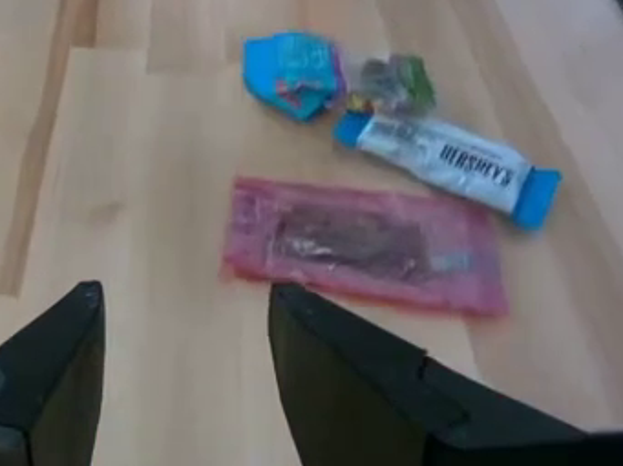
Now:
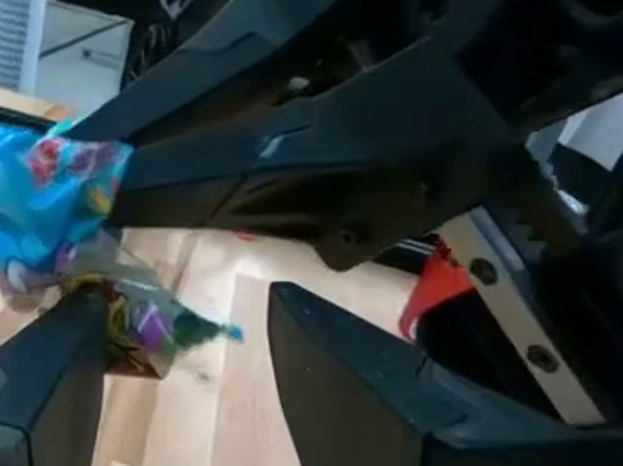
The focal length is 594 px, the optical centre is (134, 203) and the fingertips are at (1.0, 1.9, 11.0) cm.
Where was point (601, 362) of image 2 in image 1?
out of view
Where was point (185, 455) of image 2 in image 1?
[127, 29]
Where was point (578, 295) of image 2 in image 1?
out of view
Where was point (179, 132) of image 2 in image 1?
out of view
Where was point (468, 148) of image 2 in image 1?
out of view
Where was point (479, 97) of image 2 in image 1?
out of view
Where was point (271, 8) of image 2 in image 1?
out of view
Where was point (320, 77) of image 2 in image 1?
out of view
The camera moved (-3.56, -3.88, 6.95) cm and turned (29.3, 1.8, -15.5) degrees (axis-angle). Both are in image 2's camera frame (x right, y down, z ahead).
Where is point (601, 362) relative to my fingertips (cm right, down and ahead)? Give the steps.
Same point in image 1: out of view, so can't triangulate
Estimated depth ~ 11.6 cm
Right of the camera ~ 9.3 cm
Down from the camera ~ 3.2 cm
Offset = (right, down, depth) - fingertips = (9.3, 3.2, 11.6) - (1.0, 1.9, 11.0) = (8.3, 1.3, 0.6) cm
Between the fingers? no
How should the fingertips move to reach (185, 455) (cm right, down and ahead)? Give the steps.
Same point in image 1: (127, 29)
Lens distortion: small
Corrected for the turn = (127, 29) rotated by (-29.3, -1.8, 15.5) degrees = (113, 338)
Parallax in y = 338 - 455 = -117 px
Pixels from centre = 338 - 203 = 135 px
Depth = (focal length * move down - pixels from centre * move ahead) / parallax = (594 * (-3.88) - 135 * 6.95) / (-117) = (-2304.72 - 938.25) / (-117) = -3242.97 / (-117) = 27.7 cm
Right of the camera ~ 2.4 cm
Down from the camera ~ 11.9 cm
Offset = (right, down, depth) - fingertips = (2.4, 11.9, 27.7) - (1.0, 1.9, 11.0) = (1.4, 10.0, 16.7) cm
Between the fingers? no
